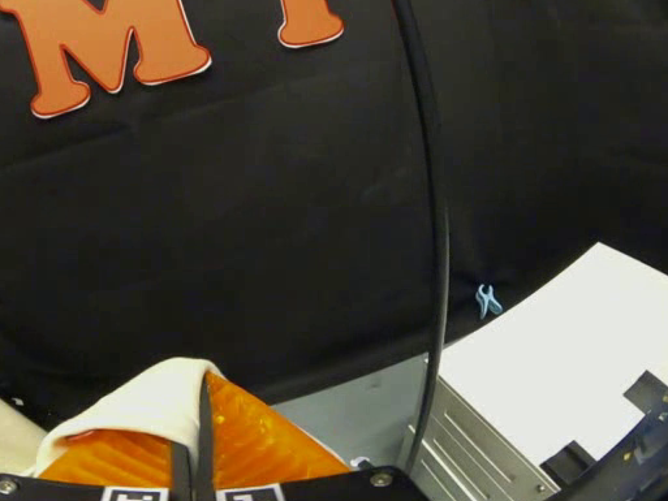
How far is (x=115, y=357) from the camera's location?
0.953 metres

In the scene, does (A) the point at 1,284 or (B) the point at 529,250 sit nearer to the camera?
(A) the point at 1,284

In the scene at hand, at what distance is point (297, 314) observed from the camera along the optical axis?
1100 mm

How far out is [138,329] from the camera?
931 mm

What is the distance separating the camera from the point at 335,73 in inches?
32.75

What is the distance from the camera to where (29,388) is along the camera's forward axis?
0.914 m

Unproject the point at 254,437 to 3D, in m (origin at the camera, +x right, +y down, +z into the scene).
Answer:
(-0.017, 0.060, 0.106)

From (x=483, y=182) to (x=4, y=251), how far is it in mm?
1276

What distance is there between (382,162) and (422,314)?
61.3 centimetres

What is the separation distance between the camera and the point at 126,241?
79.6 centimetres

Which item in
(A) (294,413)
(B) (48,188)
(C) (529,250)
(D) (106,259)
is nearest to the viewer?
(B) (48,188)

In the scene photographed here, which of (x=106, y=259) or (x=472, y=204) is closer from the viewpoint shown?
(x=106, y=259)

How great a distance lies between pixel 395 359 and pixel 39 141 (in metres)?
1.274

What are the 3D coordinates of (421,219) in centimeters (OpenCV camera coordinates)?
(24.3, -8.7, 112.8)

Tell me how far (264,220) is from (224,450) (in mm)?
838

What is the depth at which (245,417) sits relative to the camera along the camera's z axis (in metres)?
0.117

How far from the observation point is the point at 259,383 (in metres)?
1.205

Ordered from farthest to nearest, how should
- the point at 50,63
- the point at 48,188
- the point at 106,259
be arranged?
the point at 106,259, the point at 48,188, the point at 50,63

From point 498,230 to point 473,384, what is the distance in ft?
2.819

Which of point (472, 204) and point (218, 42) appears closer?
point (218, 42)

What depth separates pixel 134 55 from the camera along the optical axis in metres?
0.619

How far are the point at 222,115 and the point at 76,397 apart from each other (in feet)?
3.250

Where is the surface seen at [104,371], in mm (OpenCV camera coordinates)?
(-581, 401, 966)
